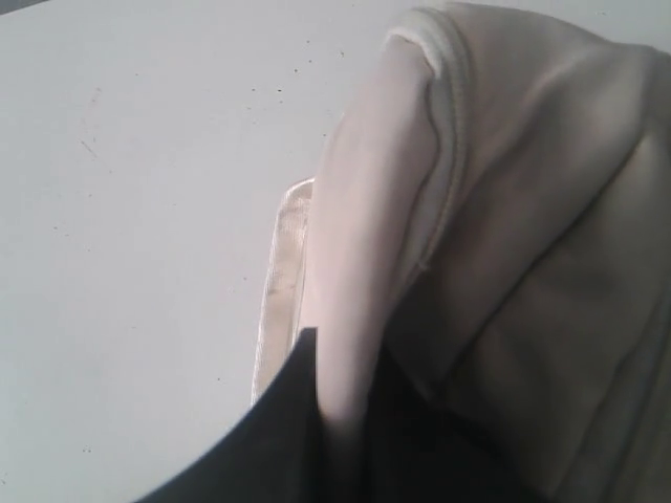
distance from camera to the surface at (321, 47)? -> about 38.2 centimeters
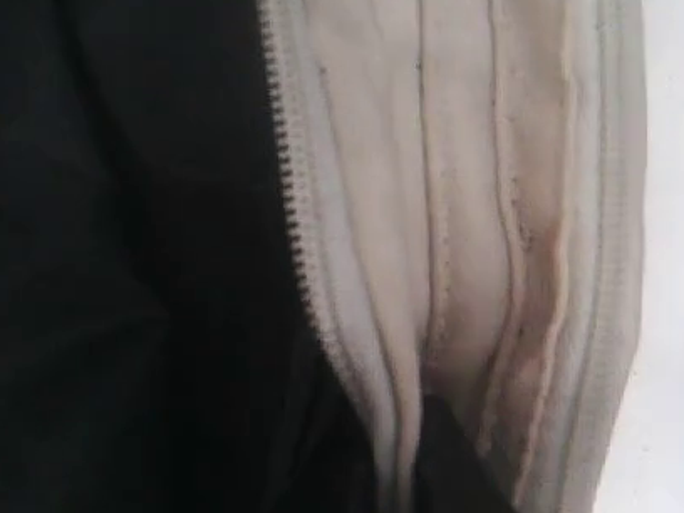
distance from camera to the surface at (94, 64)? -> about 22.1 centimeters
